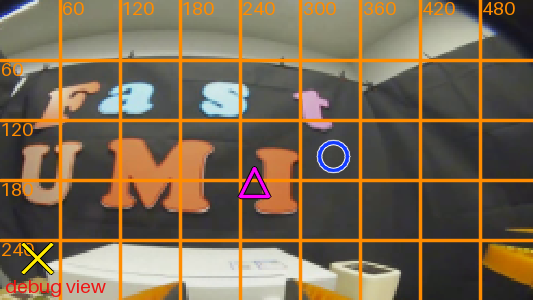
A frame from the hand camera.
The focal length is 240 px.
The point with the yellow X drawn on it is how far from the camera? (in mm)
422 millimetres
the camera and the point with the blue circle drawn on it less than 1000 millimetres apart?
yes
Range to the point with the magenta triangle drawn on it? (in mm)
714 millimetres
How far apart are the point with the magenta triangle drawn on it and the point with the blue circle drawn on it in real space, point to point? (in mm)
285 millimetres
